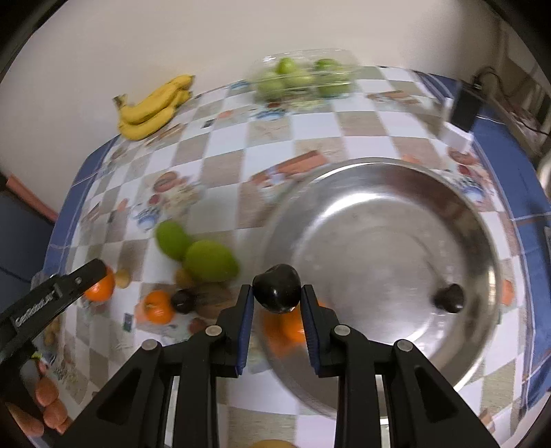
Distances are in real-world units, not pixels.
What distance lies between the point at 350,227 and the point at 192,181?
0.214 metres

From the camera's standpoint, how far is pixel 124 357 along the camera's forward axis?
192 mm

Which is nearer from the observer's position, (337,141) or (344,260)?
(344,260)

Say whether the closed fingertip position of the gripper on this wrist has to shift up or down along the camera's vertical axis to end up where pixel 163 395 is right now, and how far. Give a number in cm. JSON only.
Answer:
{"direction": "down", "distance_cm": 1.8}

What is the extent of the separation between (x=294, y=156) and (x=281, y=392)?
0.837 feet

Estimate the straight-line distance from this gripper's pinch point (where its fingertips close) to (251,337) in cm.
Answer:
7.6

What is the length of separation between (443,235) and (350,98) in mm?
255

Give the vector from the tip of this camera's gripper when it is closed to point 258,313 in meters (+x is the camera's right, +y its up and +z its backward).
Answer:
(-0.013, -0.022, -0.024)

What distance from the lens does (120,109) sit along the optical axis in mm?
341

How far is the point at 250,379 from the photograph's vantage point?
16.0cm

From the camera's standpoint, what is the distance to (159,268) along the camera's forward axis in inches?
9.07

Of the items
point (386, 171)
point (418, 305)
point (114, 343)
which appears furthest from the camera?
point (114, 343)

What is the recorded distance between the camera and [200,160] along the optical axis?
287mm

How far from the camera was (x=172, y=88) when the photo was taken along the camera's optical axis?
13.17 inches

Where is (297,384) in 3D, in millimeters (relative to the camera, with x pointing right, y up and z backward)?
(17, -106, -125)

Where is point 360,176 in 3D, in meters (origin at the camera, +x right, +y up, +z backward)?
(0.084, 0.059, -0.189)

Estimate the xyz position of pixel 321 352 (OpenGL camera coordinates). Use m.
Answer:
(0.017, -0.043, -0.068)

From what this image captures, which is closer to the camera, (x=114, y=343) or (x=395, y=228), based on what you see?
(x=395, y=228)

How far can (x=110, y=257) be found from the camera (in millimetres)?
263

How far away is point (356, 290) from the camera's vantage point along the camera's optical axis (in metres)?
0.172

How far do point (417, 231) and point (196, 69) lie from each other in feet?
1.724

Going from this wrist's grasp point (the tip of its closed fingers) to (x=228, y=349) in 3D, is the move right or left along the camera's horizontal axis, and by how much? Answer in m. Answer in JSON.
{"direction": "left", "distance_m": 0.018}

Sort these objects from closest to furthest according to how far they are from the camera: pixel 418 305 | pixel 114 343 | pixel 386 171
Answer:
pixel 418 305, pixel 386 171, pixel 114 343

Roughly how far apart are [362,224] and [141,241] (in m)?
0.282

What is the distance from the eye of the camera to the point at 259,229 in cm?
21.8

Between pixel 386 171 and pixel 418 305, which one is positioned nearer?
pixel 418 305

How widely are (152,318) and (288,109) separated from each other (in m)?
0.339
